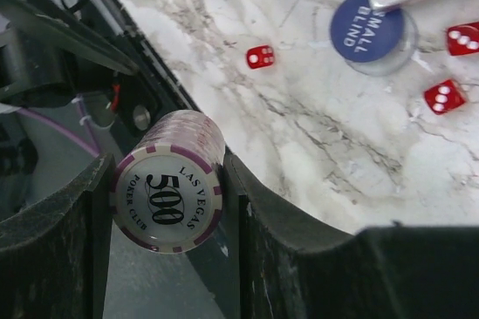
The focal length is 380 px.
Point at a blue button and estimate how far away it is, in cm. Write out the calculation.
Location: (366, 30)
Edges: (334, 14), (395, 45)
Size in the image = sqrt((395 - 334)^2 + (45 - 14)^2) = 68 px
Real size ≈ 4.6 cm
Depth = focal length * real size / size in the image = 380 * 4.6 / 68 = 25.7 cm
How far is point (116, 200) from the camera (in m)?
0.130
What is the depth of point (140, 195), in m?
0.129
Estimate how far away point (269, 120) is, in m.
0.336
